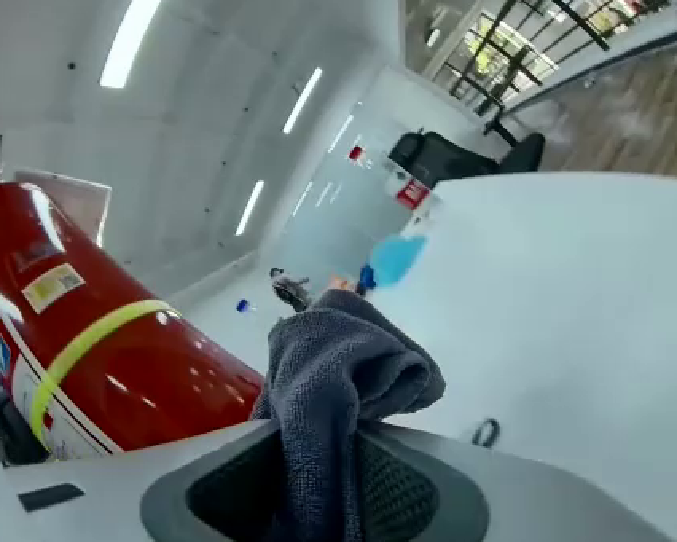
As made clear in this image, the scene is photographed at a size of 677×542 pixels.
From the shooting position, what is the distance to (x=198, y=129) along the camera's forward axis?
10.388 ft

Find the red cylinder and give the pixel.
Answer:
(85, 346)

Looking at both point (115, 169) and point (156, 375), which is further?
point (115, 169)

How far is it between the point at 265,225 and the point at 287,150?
5.989 ft

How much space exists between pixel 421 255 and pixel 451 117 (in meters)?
5.124

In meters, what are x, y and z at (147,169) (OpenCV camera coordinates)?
(-2.609, -1.501, 2.698)

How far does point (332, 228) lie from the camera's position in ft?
17.589

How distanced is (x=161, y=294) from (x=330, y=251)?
11.709 feet

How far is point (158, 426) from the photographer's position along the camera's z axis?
87 millimetres

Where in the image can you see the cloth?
(338, 378)

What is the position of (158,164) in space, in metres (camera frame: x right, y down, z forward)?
(-2.534, -1.610, 2.842)

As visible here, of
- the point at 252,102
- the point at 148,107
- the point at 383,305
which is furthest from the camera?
the point at 252,102

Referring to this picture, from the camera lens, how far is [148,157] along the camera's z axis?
102.34 inches

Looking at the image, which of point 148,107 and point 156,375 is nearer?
point 156,375

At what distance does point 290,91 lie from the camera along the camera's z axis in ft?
14.088

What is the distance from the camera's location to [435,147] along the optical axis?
1.540m

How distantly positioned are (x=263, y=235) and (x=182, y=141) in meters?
3.048

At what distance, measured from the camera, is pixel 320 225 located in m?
5.408

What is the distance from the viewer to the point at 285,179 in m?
5.252
